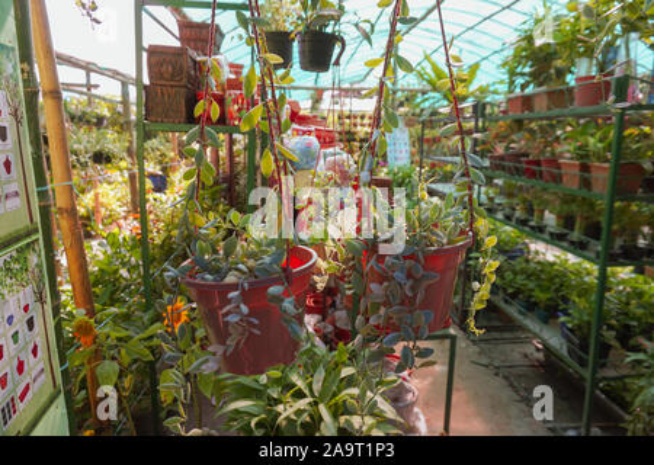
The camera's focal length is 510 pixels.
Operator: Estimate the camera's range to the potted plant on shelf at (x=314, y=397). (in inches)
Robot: Close to 44.8 in.
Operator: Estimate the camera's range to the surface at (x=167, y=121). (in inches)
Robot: Close to 63.6 in.
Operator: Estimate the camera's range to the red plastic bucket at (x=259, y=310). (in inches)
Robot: Close to 39.6 in.
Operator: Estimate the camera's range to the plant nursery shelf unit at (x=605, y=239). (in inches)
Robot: Close to 77.2 in.
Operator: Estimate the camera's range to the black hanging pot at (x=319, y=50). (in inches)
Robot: Close to 69.7 in.
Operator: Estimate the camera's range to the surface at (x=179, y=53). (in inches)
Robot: Close to 62.5 in.
